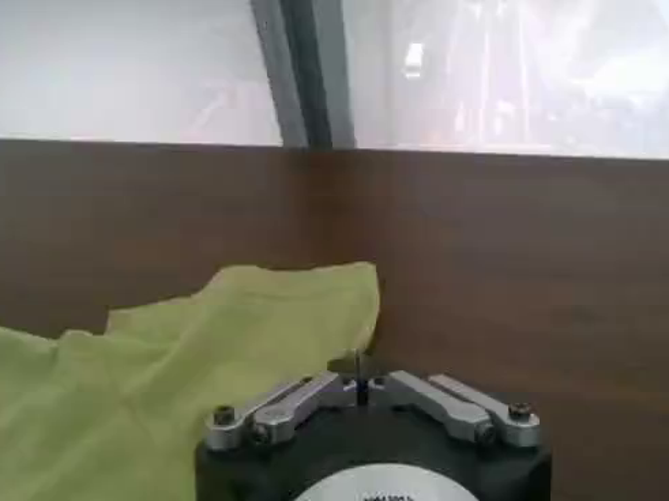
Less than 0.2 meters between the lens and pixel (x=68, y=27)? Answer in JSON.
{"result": false}
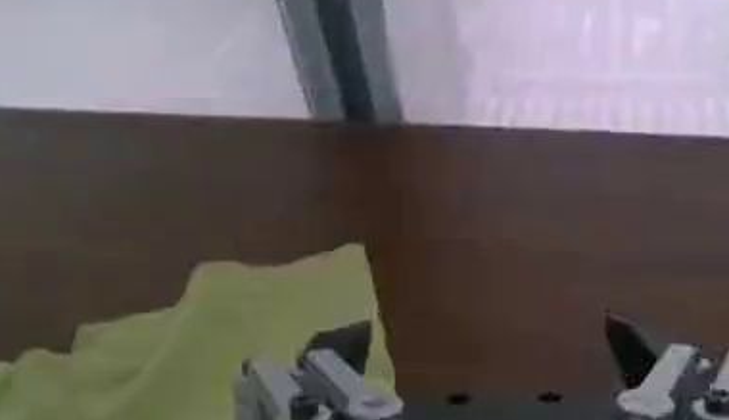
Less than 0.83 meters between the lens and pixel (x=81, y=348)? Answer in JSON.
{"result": true}
